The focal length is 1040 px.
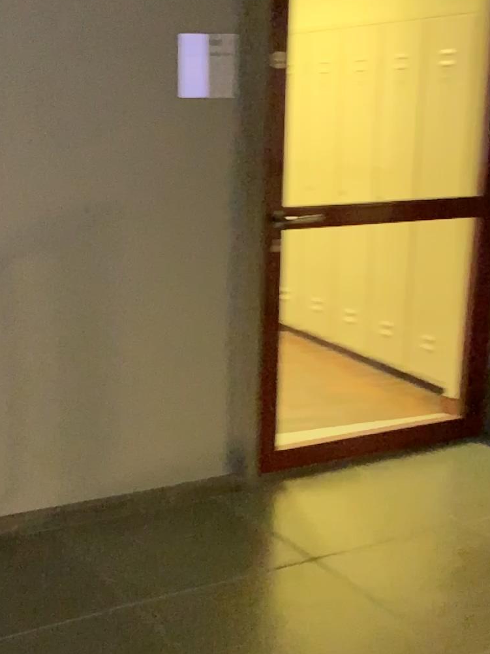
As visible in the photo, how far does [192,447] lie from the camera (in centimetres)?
401

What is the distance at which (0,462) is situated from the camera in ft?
11.8

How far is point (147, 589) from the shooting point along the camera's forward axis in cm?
325

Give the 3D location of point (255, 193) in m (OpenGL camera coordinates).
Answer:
(0.04, 0.49, -3.88)

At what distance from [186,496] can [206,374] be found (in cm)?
48

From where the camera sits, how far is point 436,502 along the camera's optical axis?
4.00m

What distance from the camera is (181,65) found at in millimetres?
3642

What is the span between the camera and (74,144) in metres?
3.50

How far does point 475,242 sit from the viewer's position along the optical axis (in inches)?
184

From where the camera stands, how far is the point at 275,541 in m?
3.64

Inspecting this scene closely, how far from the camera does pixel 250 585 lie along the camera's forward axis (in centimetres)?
330

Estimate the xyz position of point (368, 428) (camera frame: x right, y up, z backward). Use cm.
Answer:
(55, -45, -466)

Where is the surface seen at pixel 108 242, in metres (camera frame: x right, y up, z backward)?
(-0.48, 0.30, -3.64)
